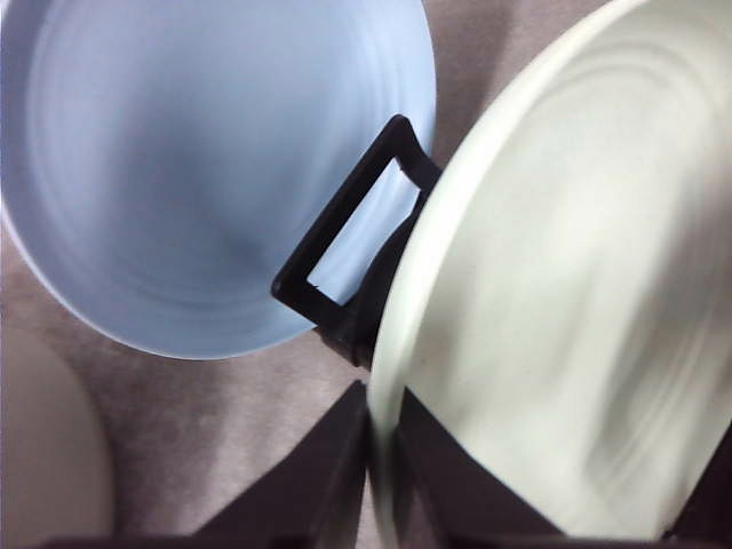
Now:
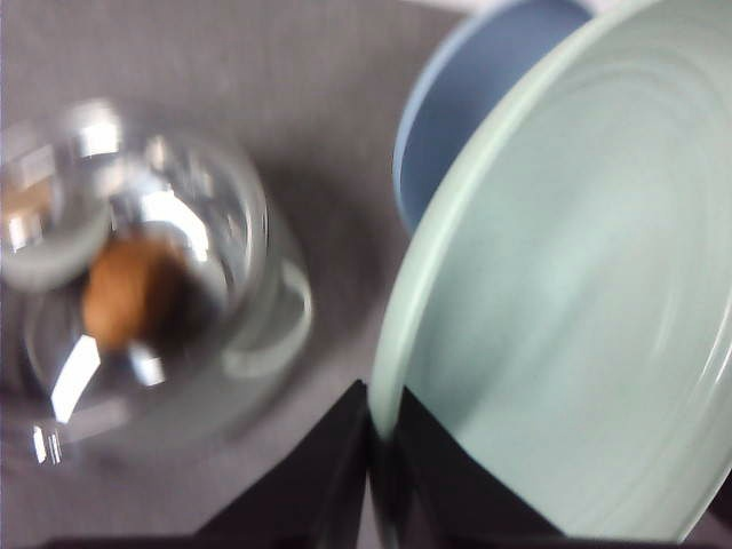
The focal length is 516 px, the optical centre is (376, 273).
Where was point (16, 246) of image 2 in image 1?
out of view
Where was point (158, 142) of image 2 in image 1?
out of view
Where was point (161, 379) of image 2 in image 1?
out of view
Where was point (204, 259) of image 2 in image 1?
out of view
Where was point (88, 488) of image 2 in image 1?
out of view
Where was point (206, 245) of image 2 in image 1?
out of view
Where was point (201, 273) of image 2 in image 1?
out of view
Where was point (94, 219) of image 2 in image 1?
out of view
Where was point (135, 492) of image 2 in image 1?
out of view
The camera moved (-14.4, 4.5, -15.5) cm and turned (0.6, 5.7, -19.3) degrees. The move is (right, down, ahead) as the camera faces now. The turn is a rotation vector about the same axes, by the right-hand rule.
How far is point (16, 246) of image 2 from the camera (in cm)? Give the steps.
Match in image 1: out of view, so can't triangulate
Depth ≈ 28.4 cm
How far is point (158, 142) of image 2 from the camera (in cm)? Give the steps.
Match in image 1: out of view, so can't triangulate
Depth ≈ 38.7 cm
